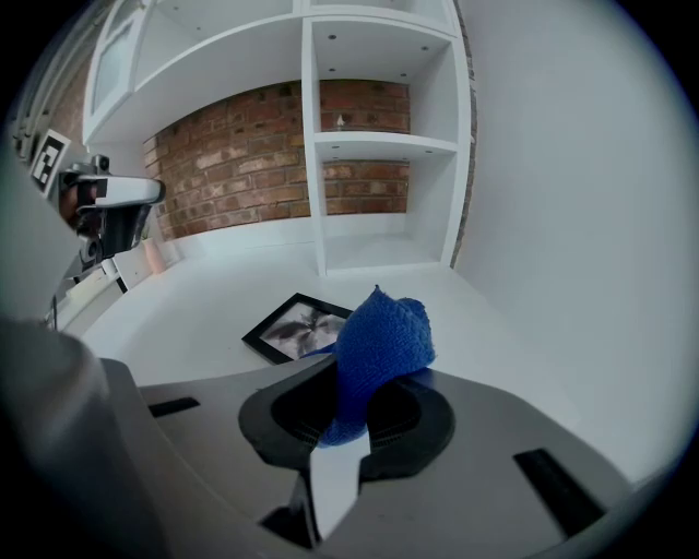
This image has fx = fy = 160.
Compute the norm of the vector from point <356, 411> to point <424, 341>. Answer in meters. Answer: approx. 0.059 meters
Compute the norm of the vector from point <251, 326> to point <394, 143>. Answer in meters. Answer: approx. 0.379 meters
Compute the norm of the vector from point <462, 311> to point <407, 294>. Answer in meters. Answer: approx. 0.098 meters
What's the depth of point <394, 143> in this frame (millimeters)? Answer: approx. 235 millimeters
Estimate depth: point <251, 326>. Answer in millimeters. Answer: approx. 226 millimeters
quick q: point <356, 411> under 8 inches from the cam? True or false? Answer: true
